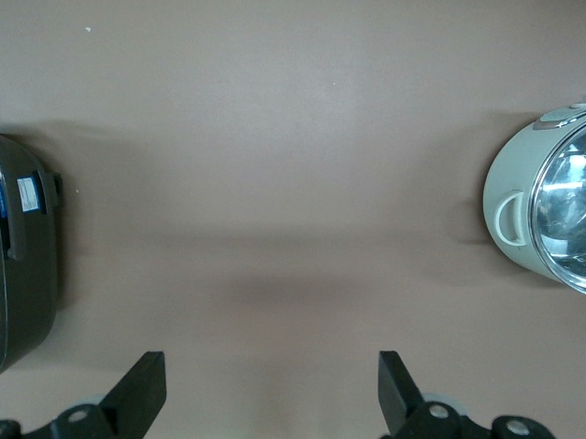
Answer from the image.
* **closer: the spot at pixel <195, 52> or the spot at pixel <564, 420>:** the spot at pixel <195, 52>
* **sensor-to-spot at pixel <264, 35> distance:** 53.7 cm
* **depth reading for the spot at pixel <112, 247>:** 59.6 cm
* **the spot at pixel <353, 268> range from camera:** 59.9 cm
